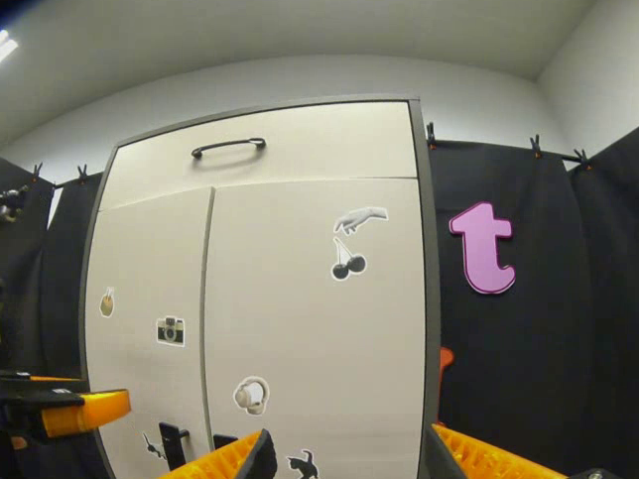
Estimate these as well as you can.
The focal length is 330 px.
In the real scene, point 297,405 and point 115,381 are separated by 29 centimetres, point to point.
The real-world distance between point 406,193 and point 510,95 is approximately 185 centimetres.
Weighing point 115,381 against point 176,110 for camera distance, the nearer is point 115,381.
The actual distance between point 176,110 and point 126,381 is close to 195 centimetres.
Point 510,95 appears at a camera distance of 152 centimetres.
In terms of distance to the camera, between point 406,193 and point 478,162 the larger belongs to point 478,162.
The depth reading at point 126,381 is 36 centimetres.
